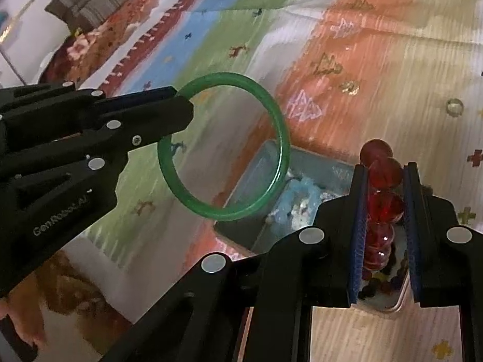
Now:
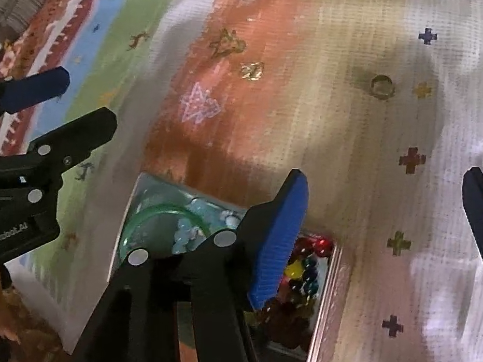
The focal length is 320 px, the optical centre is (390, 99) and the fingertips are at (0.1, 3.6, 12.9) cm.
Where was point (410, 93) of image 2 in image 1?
[475, 113]
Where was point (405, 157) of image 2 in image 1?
[471, 156]
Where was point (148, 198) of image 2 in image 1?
[250, 175]
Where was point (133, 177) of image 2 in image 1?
[233, 158]
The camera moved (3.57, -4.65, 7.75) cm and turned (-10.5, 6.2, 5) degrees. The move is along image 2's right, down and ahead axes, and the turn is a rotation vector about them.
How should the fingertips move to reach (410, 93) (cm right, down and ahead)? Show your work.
Same point in image 1: (475, 113)
Lens distortion: small
Without the rotation = (475, 113) rotated by (10.5, -6.2, -5) degrees = (438, 49)
Disparity in y = 49 − 93 = -44 px
Pixels from centre = 49 − 99 = -50 px
Depth = (focal length × move down − pixels from centre × move ahead) ÷ disparity = (320 × (-4.65) − (-50) × 7.75) ÷ (-44) = (-1488 − (-387.5)) ÷ (-44) = -1100.5 ÷ (-44) = 25.0 cm
Right of the camera = (x − centre x) × depth ÷ focal length = (410 − 390) × 25.0 ÷ 320 = 1.6 cm
Down from the camera = (y − centre y) × depth ÷ focal length = (93 − 99) × 25.0 ÷ 320 = -0.5 cm
From the fingertips = (right, down, depth) − fingertips = (1.6, -0.5, 25.0) − (0.1, 3.6, 12.9) = (1.5, -4.1, 12.1) cm
Is that point where the fingertips would close? no
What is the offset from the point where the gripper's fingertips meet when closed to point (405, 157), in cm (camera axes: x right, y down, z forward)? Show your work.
Same point in image 1: (471, 156)
Lens distortion: small
Without the rotation = (471, 156) rotated by (10.5, -6.2, -5) degrees = (436, 91)
Disparity in y = 91 − 157 = -66 px
Pixels from centre = 91 − 99 = -8 px
Depth = (focal length × move down − pixels from centre × move ahead) ÷ disparity = (320 × (-4.65) − (-8) × 7.75) ÷ (-66) = (-1488 − (-62)) ÷ (-66) = -1426 ÷ (-66) = 21.6 cm
Right of the camera = (x − centre x) × depth ÷ focal length = (405 − 390) × 21.6 ÷ 320 = 1.0 cm
Down from the camera = (y − centre y) × depth ÷ focal length = (157 − 99) × 21.6 ÷ 320 = 3.9 cm
From the fingertips = (right, down, depth) − fingertips = (1.0, 3.9, 21.6) − (0.1, 3.6, 12.9) = (0.9, 0.3, 8.7) cm
Is that point where the fingertips would close? no
